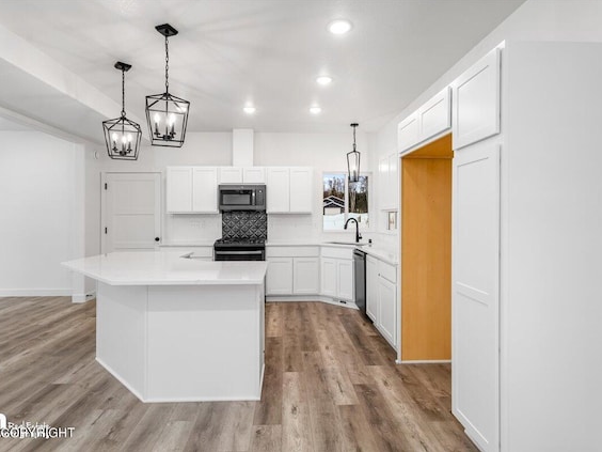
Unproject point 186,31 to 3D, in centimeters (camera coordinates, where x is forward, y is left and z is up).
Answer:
(297, 89, 151)

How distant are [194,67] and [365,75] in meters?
1.70

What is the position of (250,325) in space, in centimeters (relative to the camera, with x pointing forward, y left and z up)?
(276, 36, -71)

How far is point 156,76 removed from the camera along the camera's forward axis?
12.8 feet

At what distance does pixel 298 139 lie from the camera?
6500 mm

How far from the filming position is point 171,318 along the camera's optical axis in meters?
2.74

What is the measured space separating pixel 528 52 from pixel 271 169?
449 centimetres

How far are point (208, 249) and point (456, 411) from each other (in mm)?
4370

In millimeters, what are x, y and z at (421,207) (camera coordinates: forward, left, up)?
(3473, -1082, 164)

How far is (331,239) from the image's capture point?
652 centimetres

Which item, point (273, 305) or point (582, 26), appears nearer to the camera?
point (582, 26)

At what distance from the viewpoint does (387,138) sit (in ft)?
18.8

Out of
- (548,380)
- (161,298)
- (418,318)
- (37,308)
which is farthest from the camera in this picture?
(37,308)

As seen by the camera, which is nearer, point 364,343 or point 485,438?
point 485,438

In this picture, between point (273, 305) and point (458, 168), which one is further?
point (273, 305)

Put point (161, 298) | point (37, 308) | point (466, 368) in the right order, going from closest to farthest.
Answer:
1. point (466, 368)
2. point (161, 298)
3. point (37, 308)

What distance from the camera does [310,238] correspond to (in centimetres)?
646

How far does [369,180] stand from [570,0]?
440cm

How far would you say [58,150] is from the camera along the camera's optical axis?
6.20 metres

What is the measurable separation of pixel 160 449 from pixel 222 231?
4.38m

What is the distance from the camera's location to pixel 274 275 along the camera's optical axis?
235 inches

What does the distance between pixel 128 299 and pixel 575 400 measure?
113 inches

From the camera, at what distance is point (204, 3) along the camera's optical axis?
8.53 ft
